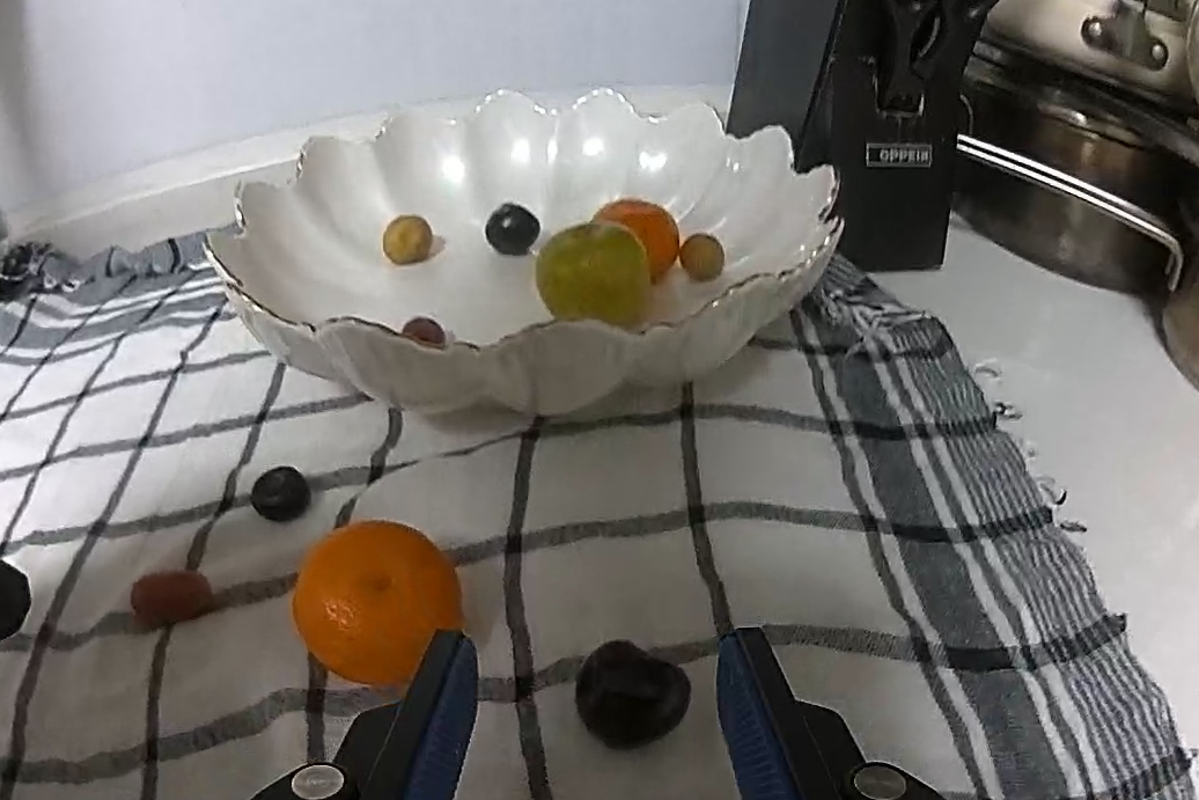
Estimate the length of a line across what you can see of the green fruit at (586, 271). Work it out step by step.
Physical span: about 4.7 cm
Opposite edges: (536, 265), (649, 279)
Span in the image = sqrt((649 - 536)^2 + (279 - 265)^2) = 114 px
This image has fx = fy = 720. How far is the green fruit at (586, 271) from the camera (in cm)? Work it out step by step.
Distance = focal length * physical span / span in the image = 720 * 4.7 / 114 = 29.7 cm
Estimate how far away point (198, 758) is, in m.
0.169
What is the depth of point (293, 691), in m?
0.187
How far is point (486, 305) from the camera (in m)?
0.335
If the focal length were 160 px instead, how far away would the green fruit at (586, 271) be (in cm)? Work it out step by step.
Distance = focal length * physical span / span in the image = 160 * 4.7 / 114 = 6.6 cm
